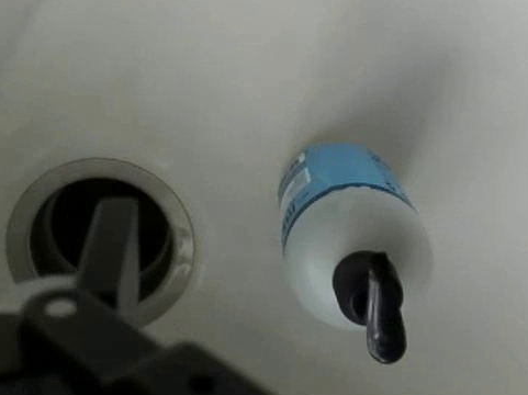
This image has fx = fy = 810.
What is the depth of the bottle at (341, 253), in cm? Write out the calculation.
Real size ~ 6.5 cm
Opposite edges: (284, 257), (430, 249)
Apparent size = sqrt((430 - 284)**2 + (257 - 249)**2) = 146 px
Depth = focal length * real size / apparent size = 810 * 6.5 / 146 = 36.1 cm
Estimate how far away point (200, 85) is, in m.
0.46
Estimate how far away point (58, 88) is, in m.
0.46
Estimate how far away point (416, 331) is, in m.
0.49
